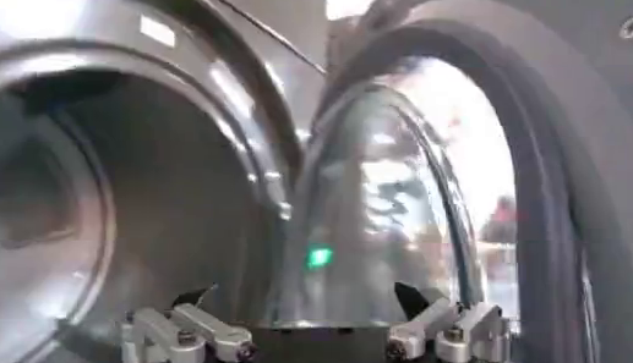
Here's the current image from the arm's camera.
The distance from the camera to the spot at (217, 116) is 49 centimeters.
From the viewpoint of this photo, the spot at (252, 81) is 51 centimeters away.
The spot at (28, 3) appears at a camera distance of 30 centimeters.
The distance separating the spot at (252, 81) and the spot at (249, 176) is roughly 12 centimeters.
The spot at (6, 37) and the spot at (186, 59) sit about 18 centimeters from each other.
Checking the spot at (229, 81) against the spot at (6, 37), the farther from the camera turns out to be the spot at (229, 81).
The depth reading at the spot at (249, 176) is 54 centimeters.
